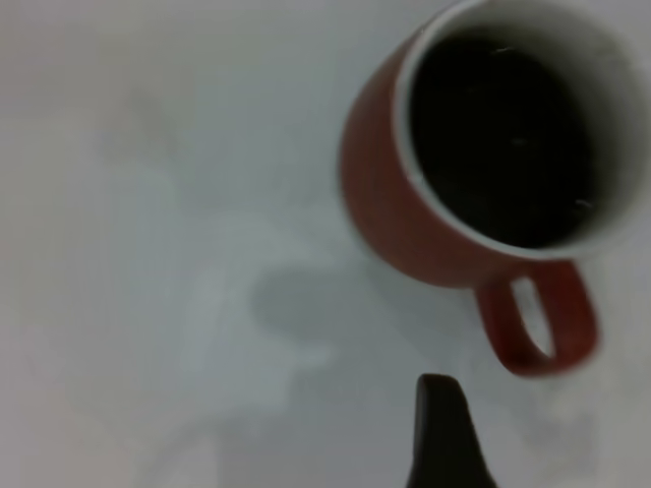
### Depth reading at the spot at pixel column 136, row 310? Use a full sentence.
Seen from the camera, the spot at pixel column 136, row 310 lies at a depth of 9.8 inches.

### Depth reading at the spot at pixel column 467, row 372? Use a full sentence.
Seen from the camera, the spot at pixel column 467, row 372 lies at a depth of 10.6 inches.

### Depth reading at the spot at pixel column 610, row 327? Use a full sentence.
Seen from the camera, the spot at pixel column 610, row 327 lies at a depth of 11.1 inches.

